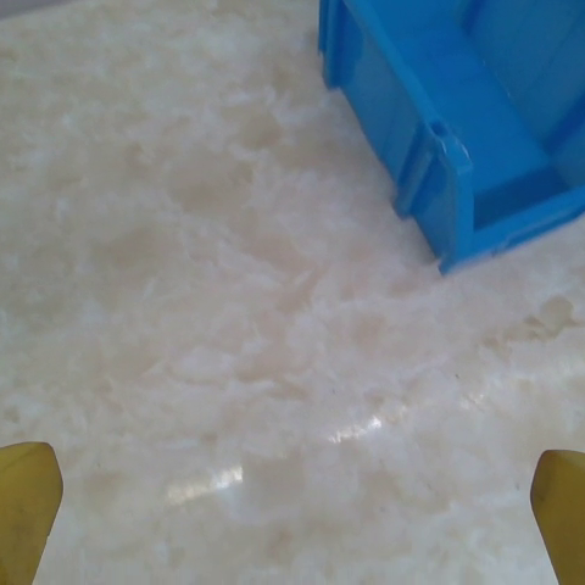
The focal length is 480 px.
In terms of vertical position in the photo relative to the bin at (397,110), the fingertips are further down.
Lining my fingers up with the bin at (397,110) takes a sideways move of 3 in to the right.
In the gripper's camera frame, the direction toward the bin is up.
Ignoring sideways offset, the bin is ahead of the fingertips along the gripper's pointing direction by 11 in.
